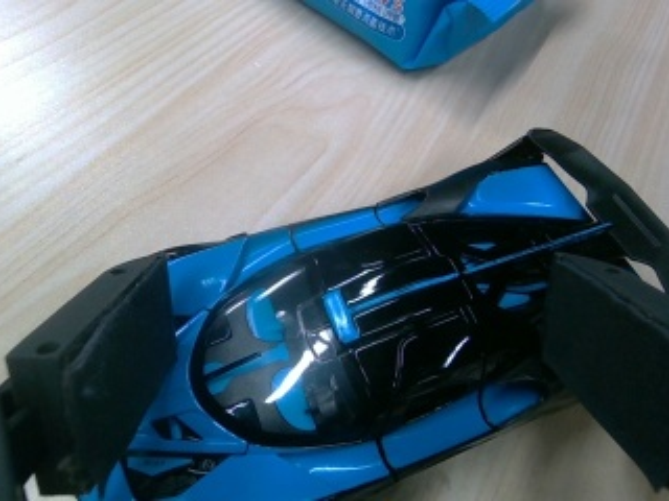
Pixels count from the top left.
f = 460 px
Input: Based on this photo, what's the distance between pixel column 145, row 456 and pixel column 617, row 249, in m? Answer in JSON.
Output: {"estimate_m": 0.119}
Input: distance camera pixel column 145, row 456
Measure in m. Answer in JSON.
Output: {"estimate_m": 0.082}
Input: Please tell me the depth of pixel column 189, row 257 as seen from the camera. Measure in m. Answer in JSON.
Output: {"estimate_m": 0.107}
Input: camera to pixel column 452, row 226 distance pls
Measure in m. Answer in JSON.
Output: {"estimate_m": 0.113}
Input: Which sits further from the lens, pixel column 306, row 474 or pixel column 617, row 249? Answer in JSON.
Output: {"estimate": "pixel column 617, row 249"}
Input: depth from camera for pixel column 592, row 468
Measure in m. Answer in JSON.
Output: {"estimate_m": 0.118}
Input: What is the Euclidean distance between pixel column 189, row 257 and pixel column 592, row 468, in m? Answer in JSON.
Output: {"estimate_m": 0.115}
Input: Let me check the distance from pixel column 452, row 226 to pixel column 444, row 399. Measure in m. Answer in JSON.
Output: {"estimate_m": 0.042}
